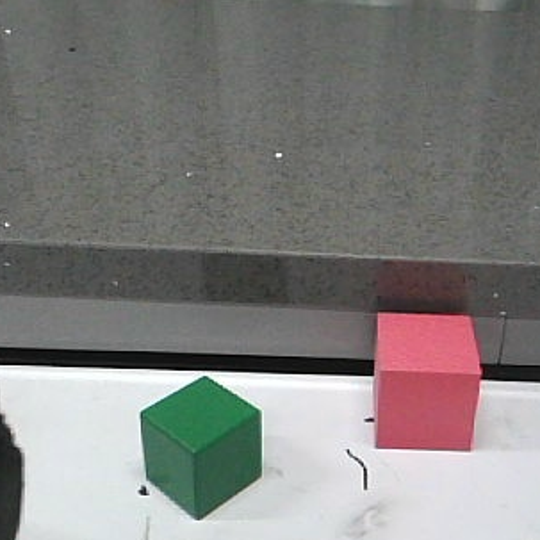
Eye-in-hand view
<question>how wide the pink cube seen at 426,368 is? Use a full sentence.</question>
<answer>The true width of the pink cube seen at 426,368 is 6 cm.</answer>
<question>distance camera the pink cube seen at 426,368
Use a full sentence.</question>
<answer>The pink cube seen at 426,368 appears at a camera distance of 51 cm.</answer>
